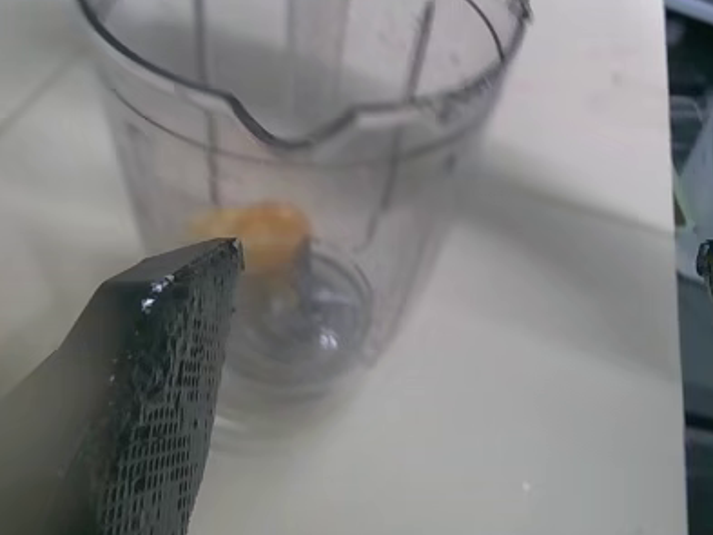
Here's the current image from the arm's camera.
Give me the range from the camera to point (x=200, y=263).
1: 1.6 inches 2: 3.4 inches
2
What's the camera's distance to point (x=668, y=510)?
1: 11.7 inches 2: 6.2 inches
1
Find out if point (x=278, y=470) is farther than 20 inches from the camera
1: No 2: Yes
1
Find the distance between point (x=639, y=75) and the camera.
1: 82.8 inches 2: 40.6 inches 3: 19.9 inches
3
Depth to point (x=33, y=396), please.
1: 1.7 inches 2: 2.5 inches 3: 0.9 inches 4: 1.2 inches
2
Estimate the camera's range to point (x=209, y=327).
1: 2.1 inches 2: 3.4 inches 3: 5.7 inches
2
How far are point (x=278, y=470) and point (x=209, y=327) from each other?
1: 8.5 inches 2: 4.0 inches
1
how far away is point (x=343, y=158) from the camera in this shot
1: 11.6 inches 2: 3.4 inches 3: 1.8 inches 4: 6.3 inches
4
